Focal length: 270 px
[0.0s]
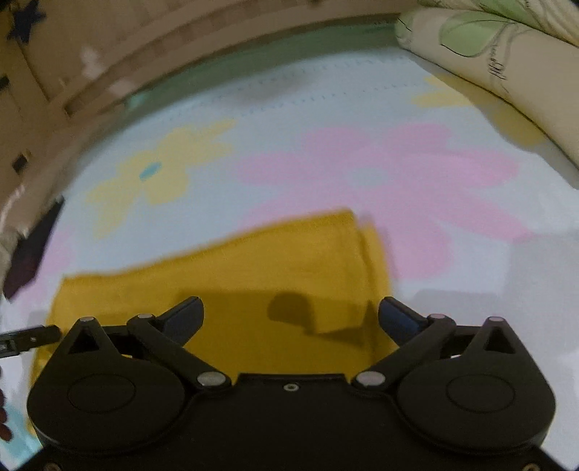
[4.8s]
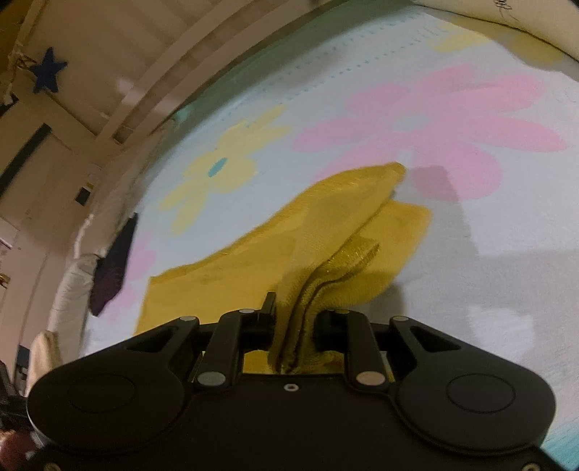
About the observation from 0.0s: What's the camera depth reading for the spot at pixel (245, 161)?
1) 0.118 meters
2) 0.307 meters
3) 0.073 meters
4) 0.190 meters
2) 0.307 meters
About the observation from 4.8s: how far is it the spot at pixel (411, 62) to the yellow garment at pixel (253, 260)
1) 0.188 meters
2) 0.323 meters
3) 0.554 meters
2) 0.323 meters
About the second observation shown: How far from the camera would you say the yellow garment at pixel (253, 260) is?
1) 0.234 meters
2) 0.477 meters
1) 0.234 meters
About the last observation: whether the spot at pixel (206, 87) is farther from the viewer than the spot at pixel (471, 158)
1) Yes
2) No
1) Yes
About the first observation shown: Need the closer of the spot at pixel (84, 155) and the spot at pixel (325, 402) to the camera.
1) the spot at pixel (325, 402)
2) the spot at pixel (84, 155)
1) the spot at pixel (325, 402)
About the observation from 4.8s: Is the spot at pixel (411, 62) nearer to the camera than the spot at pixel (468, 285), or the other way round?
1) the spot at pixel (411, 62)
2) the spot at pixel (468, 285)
2) the spot at pixel (468, 285)
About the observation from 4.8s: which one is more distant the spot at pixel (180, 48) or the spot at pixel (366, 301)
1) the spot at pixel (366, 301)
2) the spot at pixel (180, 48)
2) the spot at pixel (180, 48)
